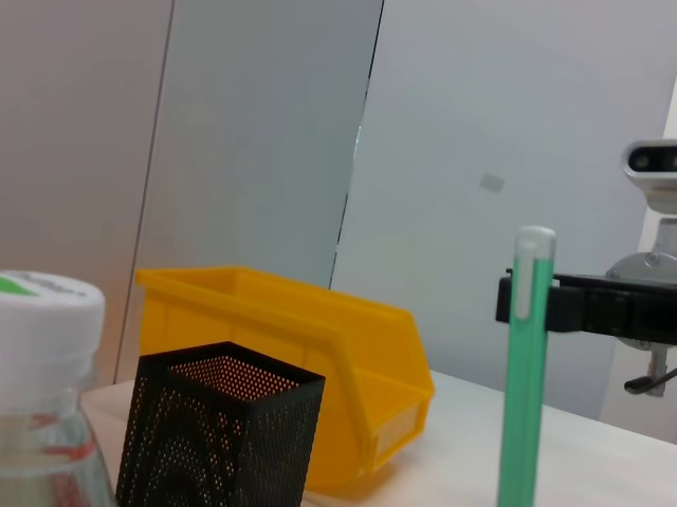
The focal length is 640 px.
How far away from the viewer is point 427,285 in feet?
3.090

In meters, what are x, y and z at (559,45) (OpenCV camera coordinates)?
(0.306, -0.285, 0.877)

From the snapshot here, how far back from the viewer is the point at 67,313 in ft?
0.420

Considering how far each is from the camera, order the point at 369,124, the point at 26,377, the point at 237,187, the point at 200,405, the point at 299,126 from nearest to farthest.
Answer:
the point at 26,377 → the point at 200,405 → the point at 237,187 → the point at 299,126 → the point at 369,124

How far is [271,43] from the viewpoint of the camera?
0.704m

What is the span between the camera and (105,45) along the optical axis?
1.677 ft

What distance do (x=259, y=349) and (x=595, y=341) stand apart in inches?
23.48

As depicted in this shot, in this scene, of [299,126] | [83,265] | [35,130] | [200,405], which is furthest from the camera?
[299,126]

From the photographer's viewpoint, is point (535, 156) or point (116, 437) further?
point (535, 156)

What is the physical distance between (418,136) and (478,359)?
13.14 inches

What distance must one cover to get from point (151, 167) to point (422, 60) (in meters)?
0.489

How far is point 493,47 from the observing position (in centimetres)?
89.8

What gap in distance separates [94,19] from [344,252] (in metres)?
0.542

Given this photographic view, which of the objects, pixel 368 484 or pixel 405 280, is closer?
pixel 368 484

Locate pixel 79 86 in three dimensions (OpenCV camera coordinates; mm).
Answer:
(-193, -131, 498)

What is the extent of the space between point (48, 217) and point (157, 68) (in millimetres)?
162

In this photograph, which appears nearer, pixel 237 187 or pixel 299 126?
pixel 237 187

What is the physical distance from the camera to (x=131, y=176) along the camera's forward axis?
564 mm

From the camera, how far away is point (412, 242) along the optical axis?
0.943 meters

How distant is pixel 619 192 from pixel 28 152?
2.381ft

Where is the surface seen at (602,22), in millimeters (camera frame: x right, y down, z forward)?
(359, -311, 863)

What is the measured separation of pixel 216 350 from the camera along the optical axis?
1.232ft

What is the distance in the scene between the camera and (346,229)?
3.166 feet
